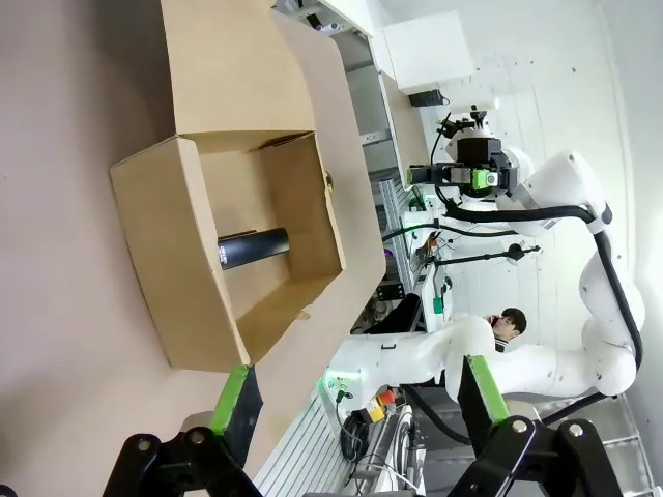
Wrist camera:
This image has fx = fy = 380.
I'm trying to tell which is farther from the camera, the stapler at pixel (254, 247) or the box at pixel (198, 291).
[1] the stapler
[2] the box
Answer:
[1] the stapler
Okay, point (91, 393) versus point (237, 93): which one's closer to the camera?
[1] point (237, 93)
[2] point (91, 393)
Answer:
[2] point (91, 393)
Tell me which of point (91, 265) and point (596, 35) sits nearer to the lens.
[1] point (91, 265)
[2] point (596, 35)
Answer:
[1] point (91, 265)
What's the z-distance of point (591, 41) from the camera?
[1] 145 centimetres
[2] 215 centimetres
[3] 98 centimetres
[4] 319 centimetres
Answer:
[2] 215 centimetres
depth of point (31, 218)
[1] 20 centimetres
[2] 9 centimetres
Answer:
[1] 20 centimetres
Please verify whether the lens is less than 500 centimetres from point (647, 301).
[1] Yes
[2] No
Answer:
[1] Yes
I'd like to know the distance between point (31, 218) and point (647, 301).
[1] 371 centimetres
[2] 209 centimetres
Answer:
[1] 371 centimetres
